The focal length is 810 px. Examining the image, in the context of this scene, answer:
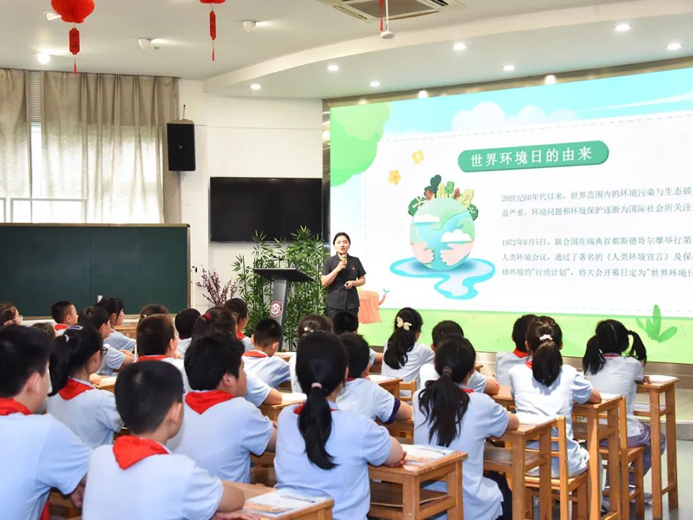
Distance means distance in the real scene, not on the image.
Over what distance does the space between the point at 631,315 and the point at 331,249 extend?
3.26m

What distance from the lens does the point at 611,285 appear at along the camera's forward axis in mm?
7431

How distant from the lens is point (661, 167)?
715 centimetres

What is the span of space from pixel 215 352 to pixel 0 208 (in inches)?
265

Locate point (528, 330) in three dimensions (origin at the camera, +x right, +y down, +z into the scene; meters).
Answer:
(0.83, 0.32, 3.74)

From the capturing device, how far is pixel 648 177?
722 centimetres

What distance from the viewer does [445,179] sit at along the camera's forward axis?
8.31 metres

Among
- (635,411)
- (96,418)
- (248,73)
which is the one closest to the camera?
(96,418)

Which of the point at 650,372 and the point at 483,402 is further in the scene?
the point at 650,372

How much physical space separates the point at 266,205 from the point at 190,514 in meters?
7.30

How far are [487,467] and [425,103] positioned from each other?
5.90 m

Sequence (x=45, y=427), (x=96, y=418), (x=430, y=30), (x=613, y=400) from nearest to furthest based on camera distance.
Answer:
(x=45, y=427) → (x=96, y=418) → (x=613, y=400) → (x=430, y=30)

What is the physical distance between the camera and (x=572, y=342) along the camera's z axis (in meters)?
7.70

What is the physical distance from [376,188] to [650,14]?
3429mm

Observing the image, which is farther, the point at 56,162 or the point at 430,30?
the point at 56,162

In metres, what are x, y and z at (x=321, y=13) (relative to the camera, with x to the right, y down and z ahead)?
(-0.21, -2.00, 6.60)

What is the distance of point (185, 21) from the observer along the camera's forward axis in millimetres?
6875

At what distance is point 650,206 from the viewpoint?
284 inches

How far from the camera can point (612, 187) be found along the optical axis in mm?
7396

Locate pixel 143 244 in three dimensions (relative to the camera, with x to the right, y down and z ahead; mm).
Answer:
(-2090, -163, 8342)

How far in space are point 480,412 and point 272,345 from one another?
1393 mm

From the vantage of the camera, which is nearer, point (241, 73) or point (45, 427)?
point (45, 427)

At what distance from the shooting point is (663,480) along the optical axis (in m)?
4.84
